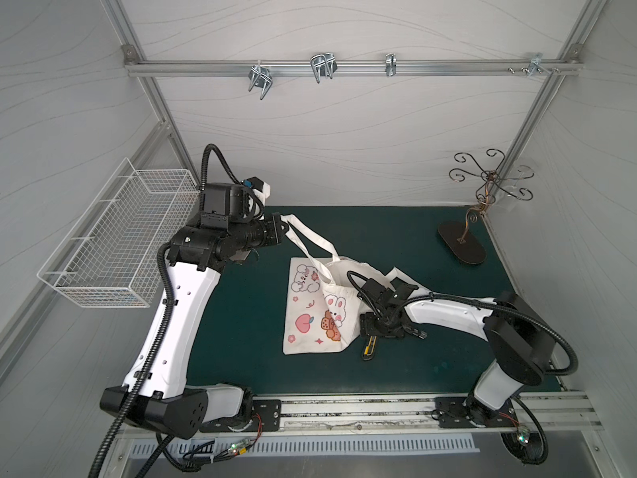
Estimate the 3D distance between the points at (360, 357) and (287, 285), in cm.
33.9
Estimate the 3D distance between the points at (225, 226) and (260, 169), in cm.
67.2
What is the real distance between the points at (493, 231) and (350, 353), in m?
0.814
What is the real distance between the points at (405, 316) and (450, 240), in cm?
57.9
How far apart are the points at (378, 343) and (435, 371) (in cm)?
17.5
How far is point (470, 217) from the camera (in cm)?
102.5
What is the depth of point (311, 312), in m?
0.919
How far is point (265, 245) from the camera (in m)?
0.610
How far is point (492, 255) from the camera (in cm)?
109.0
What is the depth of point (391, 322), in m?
0.650
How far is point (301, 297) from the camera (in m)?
0.970
